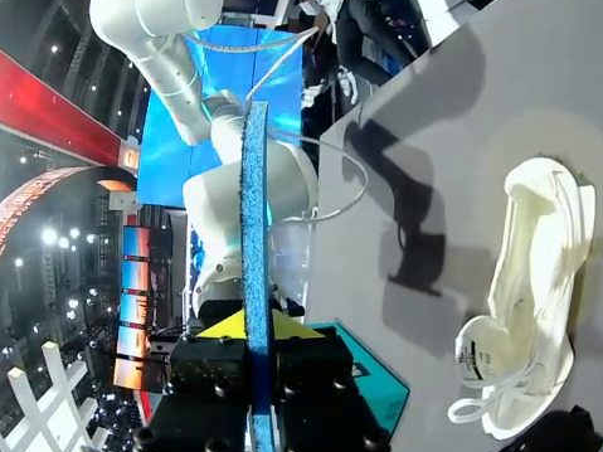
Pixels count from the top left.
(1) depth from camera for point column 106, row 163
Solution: about 15.8 ft
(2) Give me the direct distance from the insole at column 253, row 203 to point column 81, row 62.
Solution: about 22.1 ft
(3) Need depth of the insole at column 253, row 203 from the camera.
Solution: about 0.3 ft
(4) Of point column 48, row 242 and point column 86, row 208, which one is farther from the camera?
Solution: point column 86, row 208
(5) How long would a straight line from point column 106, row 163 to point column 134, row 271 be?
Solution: about 9.0 ft
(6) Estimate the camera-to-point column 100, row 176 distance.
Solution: about 15.5 ft
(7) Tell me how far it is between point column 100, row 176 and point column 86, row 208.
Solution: about 2.6 ft
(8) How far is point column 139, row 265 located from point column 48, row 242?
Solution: about 8.3 ft
